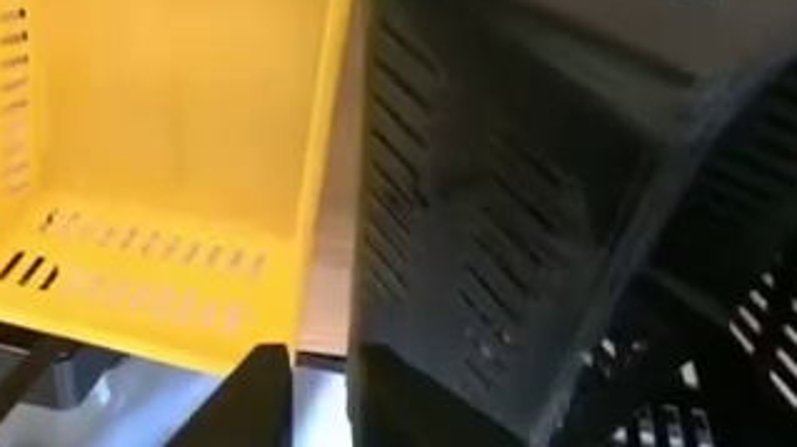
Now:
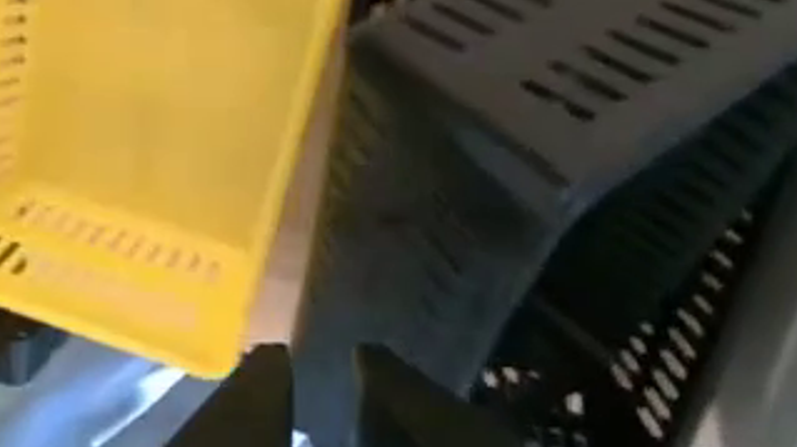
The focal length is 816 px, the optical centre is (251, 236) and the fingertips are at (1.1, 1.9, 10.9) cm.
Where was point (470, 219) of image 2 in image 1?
[557, 156]
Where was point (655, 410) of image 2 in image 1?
[789, 374]
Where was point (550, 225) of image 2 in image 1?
[678, 141]
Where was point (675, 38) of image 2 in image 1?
out of view
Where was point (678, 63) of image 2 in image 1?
out of view
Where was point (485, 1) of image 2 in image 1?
out of view
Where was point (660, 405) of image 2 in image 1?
[795, 368]
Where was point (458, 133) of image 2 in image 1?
[532, 44]
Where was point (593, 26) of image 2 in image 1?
out of view
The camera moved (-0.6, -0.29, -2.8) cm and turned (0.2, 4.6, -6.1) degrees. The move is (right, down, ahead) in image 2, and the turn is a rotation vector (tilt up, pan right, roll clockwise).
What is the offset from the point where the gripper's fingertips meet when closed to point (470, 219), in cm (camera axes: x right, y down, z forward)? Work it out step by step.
In image 1: (557, 156)
Lens distortion: small
With the camera's turn undone = (557, 156) rotated by (-0.2, -4.6, 6.1) degrees = (491, 190)
Disparity in y = 190 - 219 = -29 px
Pixels from centre = 190 - 236 = -46 px
Depth = (focal length * move down - pixels from centre * move ahead) / disparity = (816 * (-0.29) - (-46) * (-2.8)) / (-29) = (-236.64 - 128.8) / (-29) = -365.44 / (-29) = 12.6 cm
Right of the camera = (x - centre x) * depth / focal length = (470 - 251) * 12.6 / 816 = 3.4 cm
Down from the camera = (y - centre y) * depth / focal length = (219 - 236) * 12.6 / 816 = -0.3 cm
From the fingertips = (right, down, depth) - fingertips = (3.4, -0.3, 12.6) - (1.1, 1.9, 10.9) = (2.3, -2.2, 1.7) cm
Is that point where the fingertips would close? no
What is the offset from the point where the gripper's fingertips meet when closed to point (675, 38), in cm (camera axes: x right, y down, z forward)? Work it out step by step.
In image 1: out of view, so can't triangulate
Depth by eye ~ 13.4 cm
Right of the camera = (x - centre x) * depth / focal length = (675 - 251) * 13.4 / 816 = 7.0 cm
Down from the camera = (y - centre y) * depth / focal length = (38 - 236) * 13.4 / 816 = -3.3 cm
From the fingertips = (right, down, depth) - fingertips = (7.0, -3.3, 13.4) - (1.1, 1.9, 10.9) = (5.9, -5.2, 2.5) cm
Is that point where the fingertips would close? no
